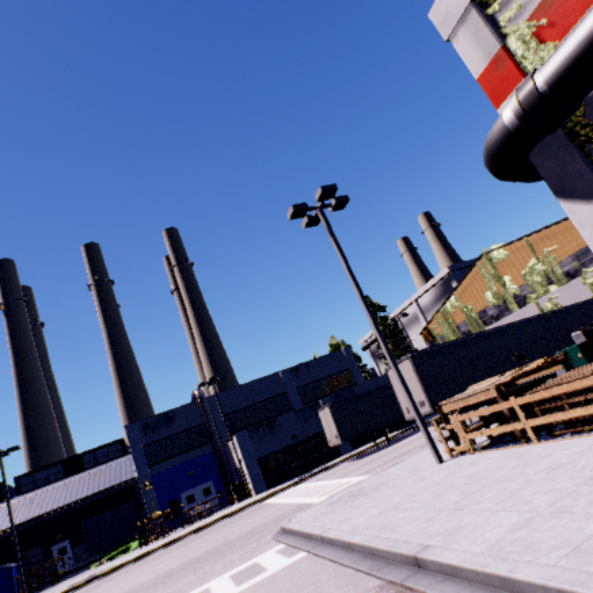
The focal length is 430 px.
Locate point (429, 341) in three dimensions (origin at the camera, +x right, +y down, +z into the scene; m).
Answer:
(13.40, 4.52, 43.07)

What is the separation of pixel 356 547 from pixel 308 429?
29.2m

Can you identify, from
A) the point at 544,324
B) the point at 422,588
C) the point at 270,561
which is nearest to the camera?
the point at 422,588

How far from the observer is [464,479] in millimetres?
10069

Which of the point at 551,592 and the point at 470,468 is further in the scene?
the point at 470,468

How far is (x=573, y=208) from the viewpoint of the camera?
9287mm

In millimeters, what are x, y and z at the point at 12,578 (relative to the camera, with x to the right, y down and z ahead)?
(-23056, 23065, 36207)

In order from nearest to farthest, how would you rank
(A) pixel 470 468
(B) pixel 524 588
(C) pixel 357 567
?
1. (B) pixel 524 588
2. (C) pixel 357 567
3. (A) pixel 470 468

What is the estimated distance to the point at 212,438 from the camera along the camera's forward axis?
137 feet

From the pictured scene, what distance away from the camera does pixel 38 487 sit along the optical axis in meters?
46.3

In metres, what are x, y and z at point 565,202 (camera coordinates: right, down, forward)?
(5.96, -2.06, 9.42)

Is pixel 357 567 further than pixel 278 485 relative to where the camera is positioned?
No

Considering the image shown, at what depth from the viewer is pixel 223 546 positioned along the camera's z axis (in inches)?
711

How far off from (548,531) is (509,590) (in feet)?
3.55

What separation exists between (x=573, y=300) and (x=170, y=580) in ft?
91.0

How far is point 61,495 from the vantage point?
4094 centimetres

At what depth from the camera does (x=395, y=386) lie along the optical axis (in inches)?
867

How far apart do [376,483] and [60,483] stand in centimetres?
4125

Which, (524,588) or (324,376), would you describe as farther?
(324,376)

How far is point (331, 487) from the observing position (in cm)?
2130

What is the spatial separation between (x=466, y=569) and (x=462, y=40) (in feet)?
37.4

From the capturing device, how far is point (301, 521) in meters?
14.0

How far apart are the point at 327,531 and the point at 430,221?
66109 millimetres
